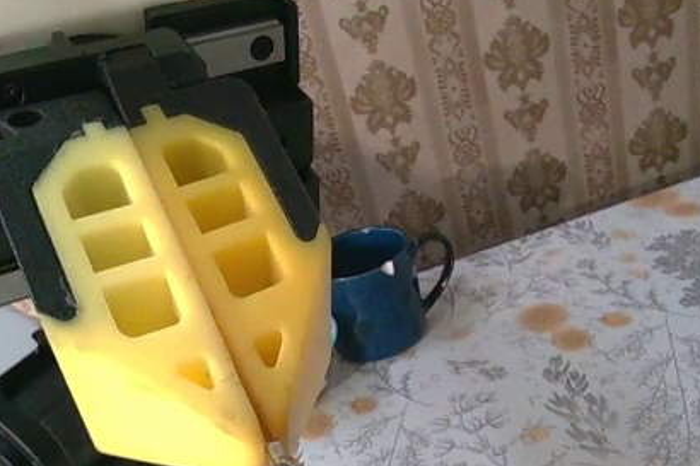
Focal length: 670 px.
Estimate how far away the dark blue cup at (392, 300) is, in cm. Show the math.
Physical size ≈ 10.5 cm
Opposite edges: (392, 229), (392, 355)
Size in pixels = 355 - 229 = 126 px
Distance = focal length · physical size / size in pixels = 670 · 10.5 / 126 = 55.8 cm
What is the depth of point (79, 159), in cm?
11.7
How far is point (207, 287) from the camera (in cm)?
11.1
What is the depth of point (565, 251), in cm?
61.5
